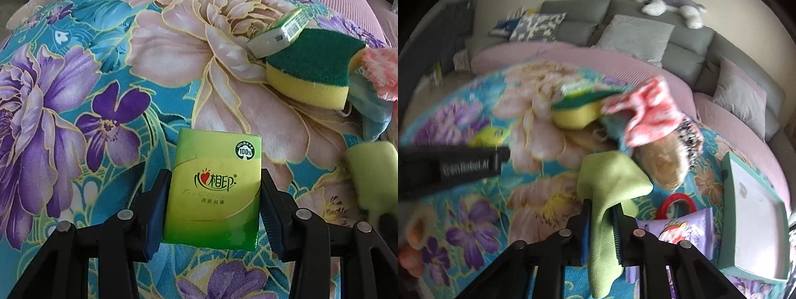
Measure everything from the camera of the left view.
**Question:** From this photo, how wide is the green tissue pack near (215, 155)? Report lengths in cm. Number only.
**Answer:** 4.5

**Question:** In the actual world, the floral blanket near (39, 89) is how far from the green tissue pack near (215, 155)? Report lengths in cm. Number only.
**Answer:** 18.3

